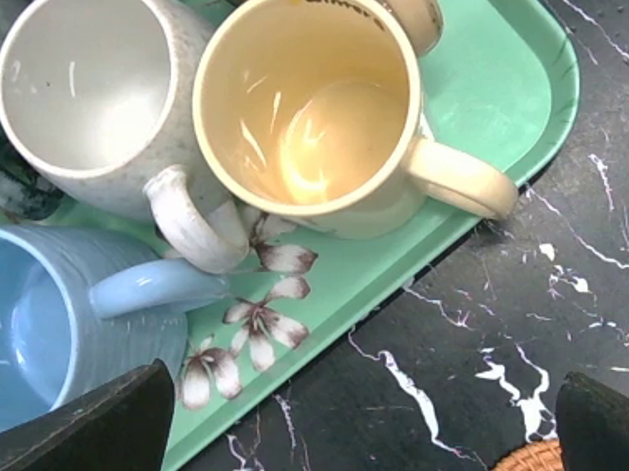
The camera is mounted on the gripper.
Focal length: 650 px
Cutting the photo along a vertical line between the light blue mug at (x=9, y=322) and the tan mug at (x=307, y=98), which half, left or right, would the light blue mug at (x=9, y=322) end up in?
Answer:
Left.
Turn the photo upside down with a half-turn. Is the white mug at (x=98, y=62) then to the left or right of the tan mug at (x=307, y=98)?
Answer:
Right.
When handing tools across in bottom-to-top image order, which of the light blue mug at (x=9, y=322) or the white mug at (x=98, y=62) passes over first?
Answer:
The light blue mug.
